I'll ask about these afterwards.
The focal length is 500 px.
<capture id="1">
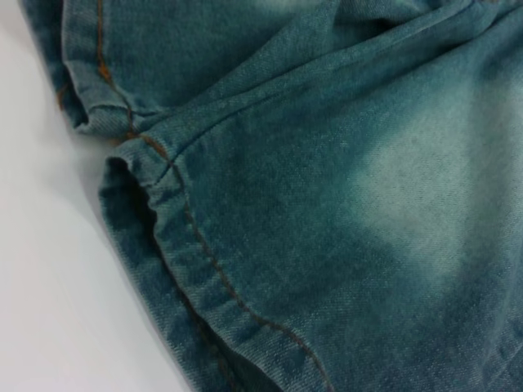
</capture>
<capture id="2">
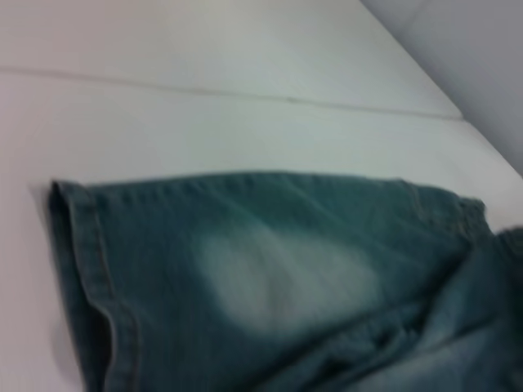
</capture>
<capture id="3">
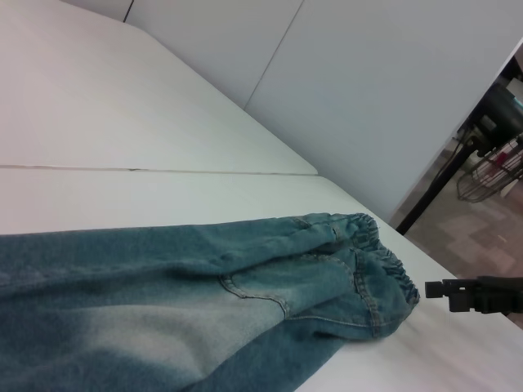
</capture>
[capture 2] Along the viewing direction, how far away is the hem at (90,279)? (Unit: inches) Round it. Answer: 12 inches
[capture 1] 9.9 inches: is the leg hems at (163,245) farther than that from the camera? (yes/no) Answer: no
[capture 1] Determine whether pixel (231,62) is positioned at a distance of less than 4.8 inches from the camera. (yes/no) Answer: no
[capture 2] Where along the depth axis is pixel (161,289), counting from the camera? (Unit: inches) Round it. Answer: 12 inches
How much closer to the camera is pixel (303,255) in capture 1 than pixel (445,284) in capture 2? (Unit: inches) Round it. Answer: 10 inches
